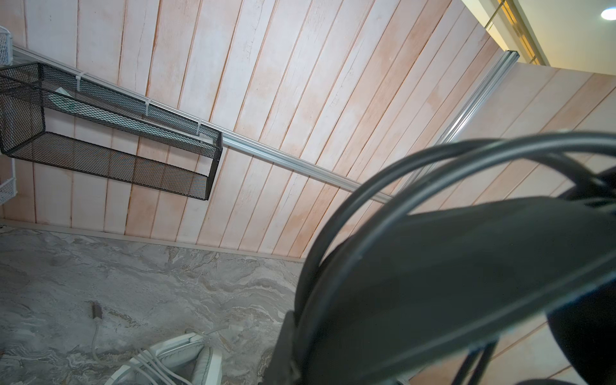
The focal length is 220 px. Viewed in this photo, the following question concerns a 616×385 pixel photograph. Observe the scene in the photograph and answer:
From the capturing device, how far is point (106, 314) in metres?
0.47

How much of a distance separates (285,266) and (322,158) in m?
0.41

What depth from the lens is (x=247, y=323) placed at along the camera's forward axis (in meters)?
0.60

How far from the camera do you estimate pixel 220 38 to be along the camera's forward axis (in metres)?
0.49

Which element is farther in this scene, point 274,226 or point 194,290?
point 274,226

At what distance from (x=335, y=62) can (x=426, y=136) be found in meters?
0.46

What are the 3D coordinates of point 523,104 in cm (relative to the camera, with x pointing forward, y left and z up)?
(66.1, -67.8, 26.9)

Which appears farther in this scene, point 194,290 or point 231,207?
point 231,207

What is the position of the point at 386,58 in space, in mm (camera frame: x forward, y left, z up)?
(624, -246, 378)

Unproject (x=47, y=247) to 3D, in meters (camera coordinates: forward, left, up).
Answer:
(0.516, 0.609, -0.110)

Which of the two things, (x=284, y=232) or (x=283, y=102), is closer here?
(x=283, y=102)

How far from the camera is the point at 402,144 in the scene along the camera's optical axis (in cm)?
80.1

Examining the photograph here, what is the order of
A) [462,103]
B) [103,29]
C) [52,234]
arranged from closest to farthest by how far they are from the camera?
[103,29] → [52,234] → [462,103]

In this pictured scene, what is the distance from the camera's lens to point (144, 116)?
0.47 meters

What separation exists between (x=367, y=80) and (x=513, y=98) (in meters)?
0.48

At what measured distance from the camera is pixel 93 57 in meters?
0.44

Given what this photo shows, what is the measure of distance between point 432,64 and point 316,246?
0.82 meters

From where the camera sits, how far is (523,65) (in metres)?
0.68

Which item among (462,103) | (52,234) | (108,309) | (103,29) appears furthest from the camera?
(462,103)

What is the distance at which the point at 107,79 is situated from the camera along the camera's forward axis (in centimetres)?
46.4

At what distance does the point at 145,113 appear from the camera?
471mm

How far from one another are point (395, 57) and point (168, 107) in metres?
0.62

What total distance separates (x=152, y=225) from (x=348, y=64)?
0.73 m
